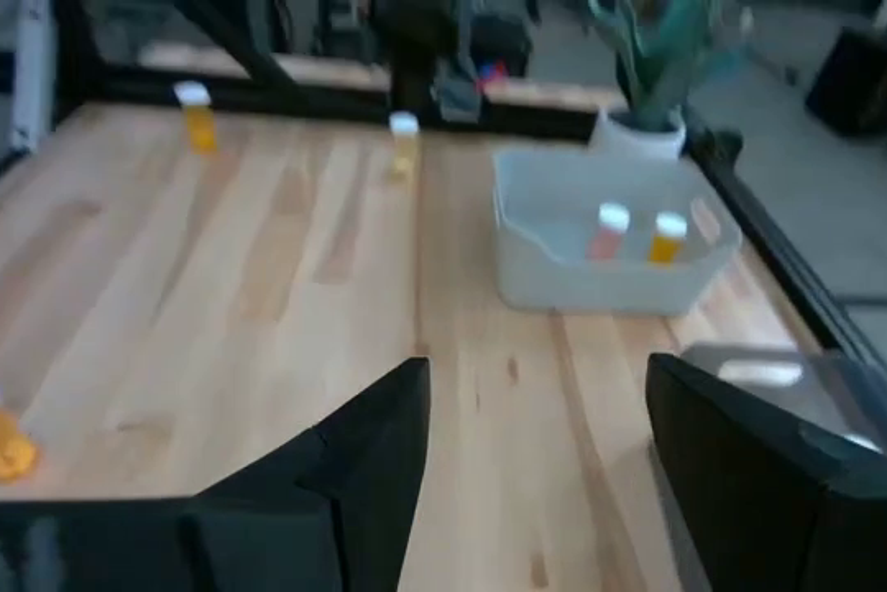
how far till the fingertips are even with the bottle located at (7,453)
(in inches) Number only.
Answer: 5.3
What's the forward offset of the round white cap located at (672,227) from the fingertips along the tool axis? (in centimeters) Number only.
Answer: 34.4
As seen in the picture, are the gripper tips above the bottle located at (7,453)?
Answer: Yes.
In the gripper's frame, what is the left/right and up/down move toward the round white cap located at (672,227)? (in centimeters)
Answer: 13.4 right; 5.1 down
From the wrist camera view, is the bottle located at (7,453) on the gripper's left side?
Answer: Yes.
